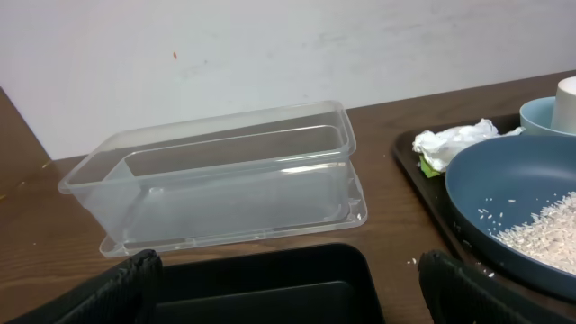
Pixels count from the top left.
fingertip-to-light blue bowl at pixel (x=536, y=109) lateral offset: 12.8in right
TCP approach offset of the light blue bowl: 11.9in
